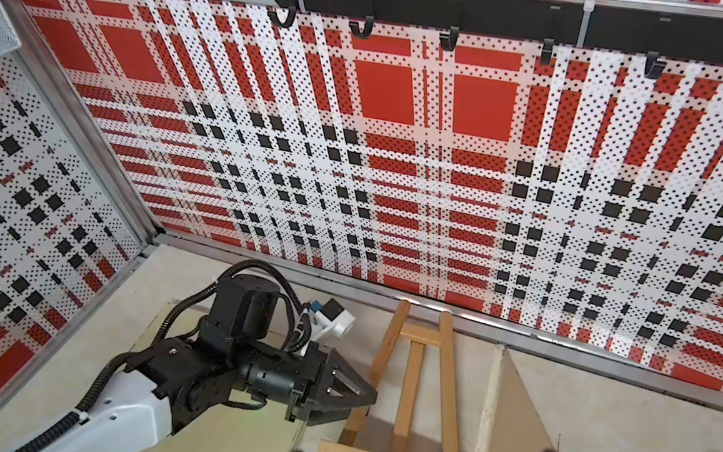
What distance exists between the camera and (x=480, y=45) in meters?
0.41

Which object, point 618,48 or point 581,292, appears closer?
point 618,48

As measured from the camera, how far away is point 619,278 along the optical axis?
534 mm

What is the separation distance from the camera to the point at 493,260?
0.61 meters

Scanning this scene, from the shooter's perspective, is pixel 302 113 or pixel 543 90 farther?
pixel 302 113

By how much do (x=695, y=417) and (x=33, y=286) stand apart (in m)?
1.02

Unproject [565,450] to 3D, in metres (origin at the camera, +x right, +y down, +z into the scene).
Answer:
(0.267, 0.272, 0.508)

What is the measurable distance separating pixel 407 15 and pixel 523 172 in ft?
0.73

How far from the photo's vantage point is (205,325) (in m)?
0.51

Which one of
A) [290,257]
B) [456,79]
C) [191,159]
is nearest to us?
[456,79]

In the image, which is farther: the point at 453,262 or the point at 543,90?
the point at 453,262

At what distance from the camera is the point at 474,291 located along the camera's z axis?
0.68m

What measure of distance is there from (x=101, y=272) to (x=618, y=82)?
0.89 m

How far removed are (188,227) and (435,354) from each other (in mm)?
543

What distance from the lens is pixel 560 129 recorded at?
0.43m

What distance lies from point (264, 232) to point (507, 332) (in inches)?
18.09

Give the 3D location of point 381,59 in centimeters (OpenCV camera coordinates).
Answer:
(2.5, -17.1, 46.8)

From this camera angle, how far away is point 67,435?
1.211 feet

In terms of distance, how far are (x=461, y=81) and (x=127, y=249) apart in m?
0.74

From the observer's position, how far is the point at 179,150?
72.2cm

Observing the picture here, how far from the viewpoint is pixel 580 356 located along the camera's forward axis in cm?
60.6

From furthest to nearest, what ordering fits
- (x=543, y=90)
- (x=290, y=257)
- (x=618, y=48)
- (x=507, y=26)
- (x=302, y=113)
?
1. (x=290, y=257)
2. (x=302, y=113)
3. (x=543, y=90)
4. (x=507, y=26)
5. (x=618, y=48)

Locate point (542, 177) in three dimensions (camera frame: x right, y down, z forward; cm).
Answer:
(21.9, -5.5, 48.3)
